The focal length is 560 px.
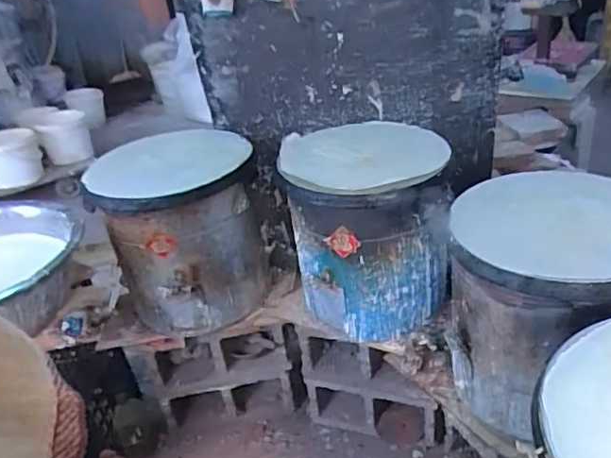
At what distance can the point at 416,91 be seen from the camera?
150.4cm

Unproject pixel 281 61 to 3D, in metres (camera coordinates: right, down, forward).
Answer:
(-0.060, -0.441, 1.482)

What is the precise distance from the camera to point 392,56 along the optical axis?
1428 millimetres

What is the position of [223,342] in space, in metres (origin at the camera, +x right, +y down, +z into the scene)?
(-0.237, 0.331, 1.673)

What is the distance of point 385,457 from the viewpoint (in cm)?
158.8

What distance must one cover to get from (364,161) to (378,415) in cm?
82.5

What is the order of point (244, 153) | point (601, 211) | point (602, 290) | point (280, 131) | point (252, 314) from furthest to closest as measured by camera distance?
point (280, 131) > point (252, 314) > point (244, 153) > point (601, 211) > point (602, 290)

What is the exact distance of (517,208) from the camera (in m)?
1.073

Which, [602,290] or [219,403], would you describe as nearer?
[602,290]

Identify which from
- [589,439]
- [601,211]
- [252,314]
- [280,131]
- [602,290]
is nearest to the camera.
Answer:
[589,439]

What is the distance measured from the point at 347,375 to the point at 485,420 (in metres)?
0.541

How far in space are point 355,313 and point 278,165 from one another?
0.382 m

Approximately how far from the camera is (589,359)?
65.8 centimetres

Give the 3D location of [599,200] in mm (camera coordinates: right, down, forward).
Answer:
(552, -53, 996)

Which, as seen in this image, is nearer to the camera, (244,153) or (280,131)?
(244,153)

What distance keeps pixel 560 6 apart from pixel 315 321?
1621 millimetres

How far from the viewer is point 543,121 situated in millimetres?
2350

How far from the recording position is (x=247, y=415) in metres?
1.797

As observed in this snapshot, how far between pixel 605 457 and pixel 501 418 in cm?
52.3

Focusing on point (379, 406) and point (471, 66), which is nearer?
point (471, 66)

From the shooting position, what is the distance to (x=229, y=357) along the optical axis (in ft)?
5.534

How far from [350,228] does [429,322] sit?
0.368 meters

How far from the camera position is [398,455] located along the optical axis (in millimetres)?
1619
